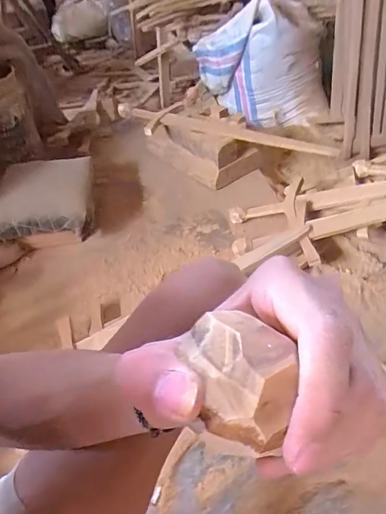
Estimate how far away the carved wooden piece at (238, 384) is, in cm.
13.3
